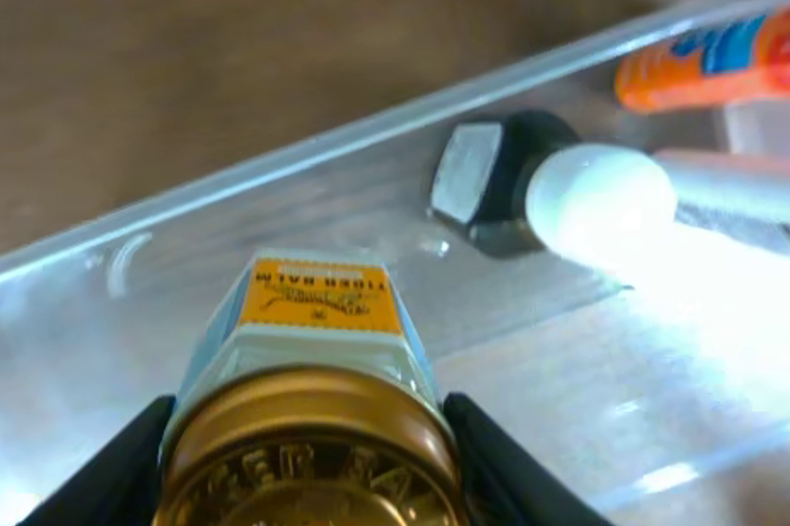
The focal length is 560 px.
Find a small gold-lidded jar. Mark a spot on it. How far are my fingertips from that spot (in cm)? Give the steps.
Where the fingertips would meet: at (312, 424), depth ≈ 9.5 cm
Small gold-lidded jar: at (309, 450), depth ≈ 6.6 cm
Ahead = object depth − fingertip depth = 6.6 − 9.5 = -2.9 cm
Right of the fingertips ≈ 0.0 cm
Down from the fingertips ≈ -0.7 cm
Straight-line distance = √(ahead² + right² + down²) = √((-2.9)² + 0.0² + (-0.7)²) = 3.0 cm
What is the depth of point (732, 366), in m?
0.27
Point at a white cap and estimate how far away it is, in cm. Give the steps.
Location: (601, 195)
Opposite edges: (585, 261), (615, 148)
Span in the image = √((615 − 585)² + (261 − 148)²) = 117 px
True span ≈ 3.1 cm
Depth = focal length × true span ÷ span in the image = 560 × 3.1 ÷ 117 = 14.8 cm
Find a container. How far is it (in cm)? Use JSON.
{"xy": [674, 391], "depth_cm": 26.9}
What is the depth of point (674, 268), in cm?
25.7
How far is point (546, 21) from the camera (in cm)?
23.3
